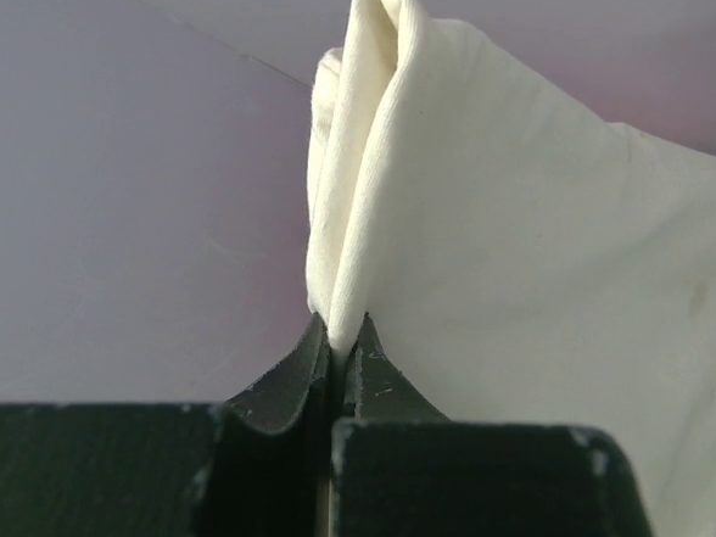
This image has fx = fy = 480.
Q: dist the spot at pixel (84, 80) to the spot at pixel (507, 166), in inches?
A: ~11.9 in
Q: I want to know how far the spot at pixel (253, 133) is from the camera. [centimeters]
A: ~39.2 cm
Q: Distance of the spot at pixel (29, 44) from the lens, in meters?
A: ~0.305 m
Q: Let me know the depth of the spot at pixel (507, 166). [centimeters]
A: ~16.1 cm
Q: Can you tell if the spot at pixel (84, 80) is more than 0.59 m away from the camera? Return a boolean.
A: False
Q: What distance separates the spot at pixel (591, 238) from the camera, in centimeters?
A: ~18.4 cm
